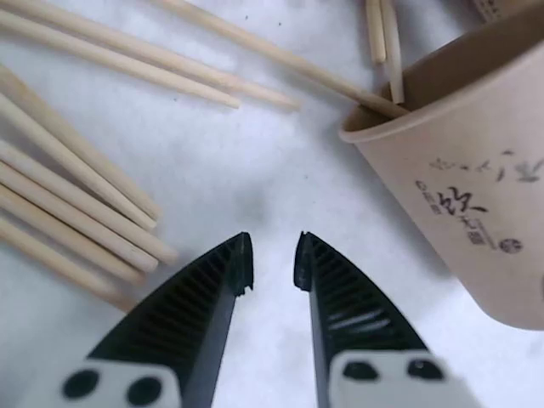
How far does the printed cup seen at (476,188) lie from the point of view of this shot?
Answer:
10.8 cm
How far does the surface at (371,138) lie from the point of view of this shot?
Answer:
11.6 cm
How far does the surface at (96,242) lie from the point of view of this shot?
Answer:
13.4 cm
How far does the surface at (43,144) lie from the point of view of this shot?
Answer:
13.4 cm
How far does the surface at (503,106) lie from the point of view of this shot?
Answer:
9.3 cm
How far does the surface at (196,101) lie from the point of view of this shot?
Answer:
15.0 cm
How far does the camera sit from the surface at (217,206)?
Answer:
14.8 cm
What distance separates the surface at (230,388) from the camera?
Answer:
14.2 cm
